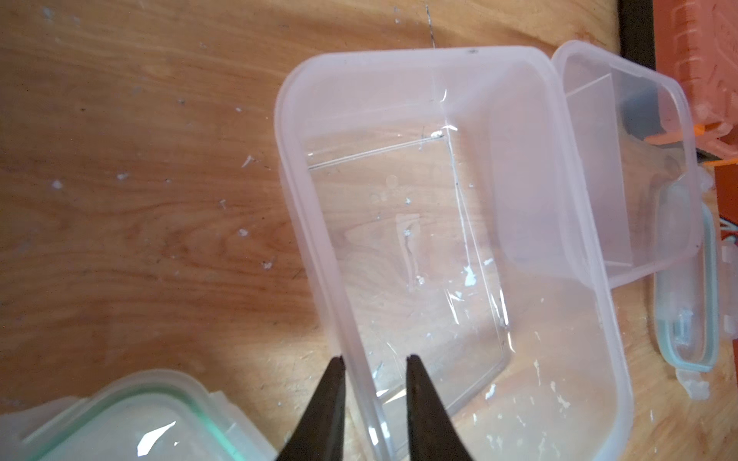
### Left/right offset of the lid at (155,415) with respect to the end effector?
For the lid at (155,415): 8.6 cm left.

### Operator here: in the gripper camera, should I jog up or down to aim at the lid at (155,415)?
Down, in the camera frame.

